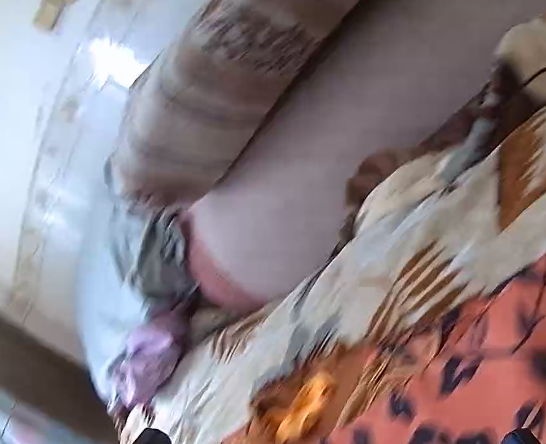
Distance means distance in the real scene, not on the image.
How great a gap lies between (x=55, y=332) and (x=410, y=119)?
4.391 ft

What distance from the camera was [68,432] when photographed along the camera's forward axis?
1.063 meters

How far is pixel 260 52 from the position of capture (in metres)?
0.366

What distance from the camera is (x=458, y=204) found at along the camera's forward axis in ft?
1.054

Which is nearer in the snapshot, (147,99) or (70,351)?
(147,99)

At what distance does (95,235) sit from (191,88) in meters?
0.601

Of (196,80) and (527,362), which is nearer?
(527,362)

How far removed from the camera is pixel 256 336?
529 millimetres

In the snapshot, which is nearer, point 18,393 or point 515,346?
point 515,346

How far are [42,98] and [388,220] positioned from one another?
0.842m

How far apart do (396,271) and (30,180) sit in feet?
3.265

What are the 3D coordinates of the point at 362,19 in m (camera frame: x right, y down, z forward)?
(0.085, -0.224, 0.385)

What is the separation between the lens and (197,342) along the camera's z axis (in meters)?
0.655

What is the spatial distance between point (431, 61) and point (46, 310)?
4.578ft

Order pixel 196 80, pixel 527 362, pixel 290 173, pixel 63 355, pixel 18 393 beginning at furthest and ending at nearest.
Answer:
pixel 63 355, pixel 18 393, pixel 290 173, pixel 196 80, pixel 527 362

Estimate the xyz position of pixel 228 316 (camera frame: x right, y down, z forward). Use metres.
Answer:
(-0.072, 0.149, 0.625)

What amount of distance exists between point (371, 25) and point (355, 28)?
0.017m

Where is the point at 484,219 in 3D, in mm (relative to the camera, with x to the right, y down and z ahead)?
(166, -8, 286)

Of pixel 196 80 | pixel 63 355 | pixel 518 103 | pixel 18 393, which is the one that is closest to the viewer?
pixel 518 103

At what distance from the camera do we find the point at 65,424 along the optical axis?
1.073m

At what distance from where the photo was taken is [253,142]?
495mm

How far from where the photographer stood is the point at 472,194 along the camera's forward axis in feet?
1.025

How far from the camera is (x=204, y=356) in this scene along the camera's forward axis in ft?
2.030
